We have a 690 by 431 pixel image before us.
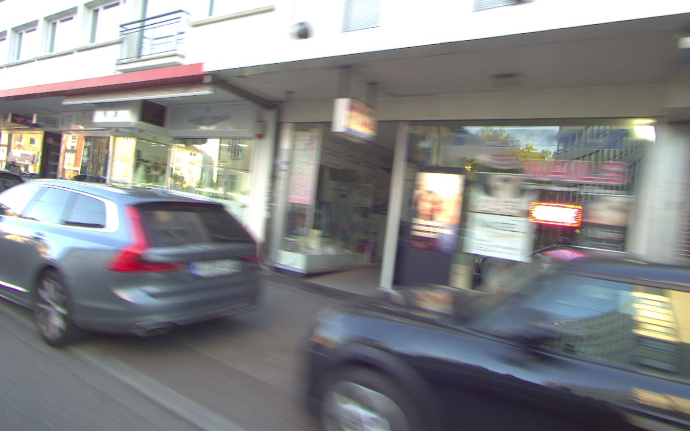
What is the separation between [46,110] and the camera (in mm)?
13589

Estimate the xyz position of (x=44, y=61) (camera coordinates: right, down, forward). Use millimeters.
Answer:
(-10590, -5226, 14939)

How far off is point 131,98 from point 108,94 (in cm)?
134

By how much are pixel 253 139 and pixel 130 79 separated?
8.79 feet

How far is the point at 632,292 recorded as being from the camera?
1848mm

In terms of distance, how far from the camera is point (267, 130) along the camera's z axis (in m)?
8.58

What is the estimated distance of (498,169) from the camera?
5890mm

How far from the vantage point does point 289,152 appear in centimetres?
816

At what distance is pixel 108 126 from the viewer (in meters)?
10.2

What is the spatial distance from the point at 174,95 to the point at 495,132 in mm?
6036

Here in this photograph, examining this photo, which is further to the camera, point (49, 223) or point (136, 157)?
point (136, 157)

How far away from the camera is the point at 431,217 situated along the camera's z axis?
6442 millimetres

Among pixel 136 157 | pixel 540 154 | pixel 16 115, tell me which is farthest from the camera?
pixel 16 115

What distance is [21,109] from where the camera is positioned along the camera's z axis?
553 inches

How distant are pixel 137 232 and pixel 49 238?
102 centimetres

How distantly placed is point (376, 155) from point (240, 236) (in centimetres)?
704

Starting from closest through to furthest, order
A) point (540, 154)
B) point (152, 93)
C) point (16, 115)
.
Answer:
point (540, 154)
point (152, 93)
point (16, 115)

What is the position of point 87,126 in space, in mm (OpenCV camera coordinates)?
(-7694, -2563, 12590)

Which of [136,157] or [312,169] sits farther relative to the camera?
[136,157]

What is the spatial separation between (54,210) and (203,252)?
1651 mm

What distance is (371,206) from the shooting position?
12202 millimetres

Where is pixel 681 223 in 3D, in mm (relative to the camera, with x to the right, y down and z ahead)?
(3968, 89, 4587)

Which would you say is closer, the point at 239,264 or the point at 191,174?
the point at 239,264
